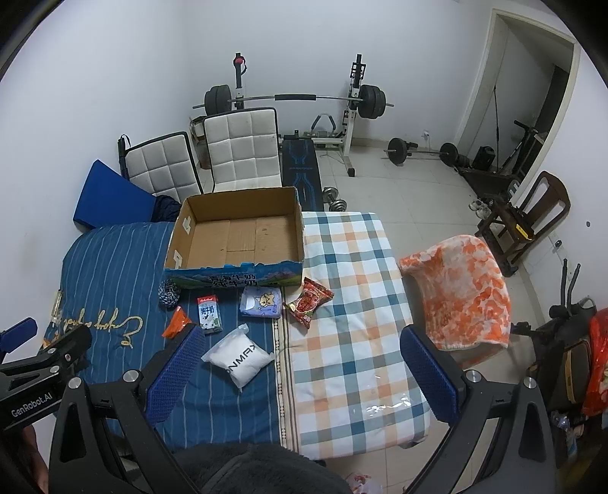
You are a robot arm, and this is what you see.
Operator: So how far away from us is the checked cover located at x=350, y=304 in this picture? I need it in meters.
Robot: About 0.561 m.
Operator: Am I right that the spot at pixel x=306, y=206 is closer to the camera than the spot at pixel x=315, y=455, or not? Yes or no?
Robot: No.
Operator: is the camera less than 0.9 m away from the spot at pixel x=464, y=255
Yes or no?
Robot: Yes.
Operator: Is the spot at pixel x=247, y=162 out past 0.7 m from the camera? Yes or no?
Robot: Yes.
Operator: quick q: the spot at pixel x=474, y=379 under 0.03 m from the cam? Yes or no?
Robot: No.
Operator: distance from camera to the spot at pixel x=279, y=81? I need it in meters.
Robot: 1.655 m or so.
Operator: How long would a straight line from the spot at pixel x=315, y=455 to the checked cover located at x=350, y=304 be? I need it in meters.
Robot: I get 0.370 m.
